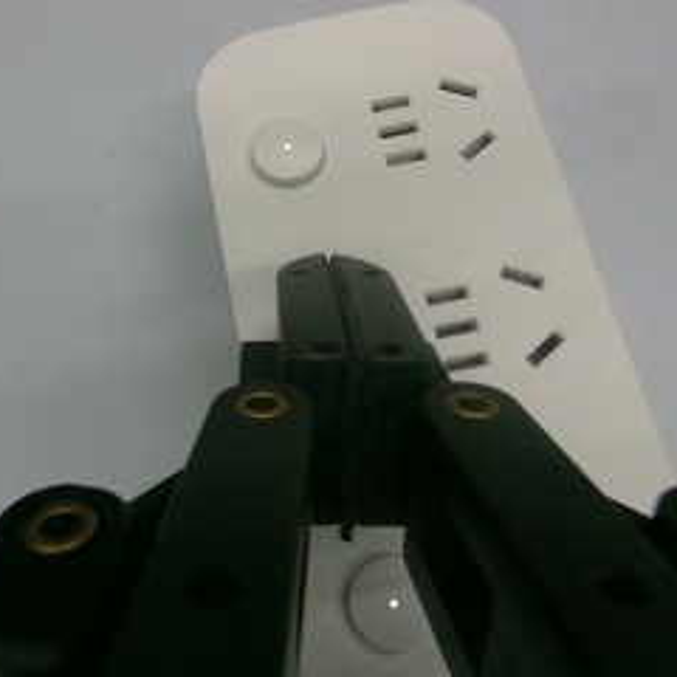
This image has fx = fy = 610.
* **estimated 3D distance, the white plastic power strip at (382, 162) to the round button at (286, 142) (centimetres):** 1.9
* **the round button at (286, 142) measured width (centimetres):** 1.4
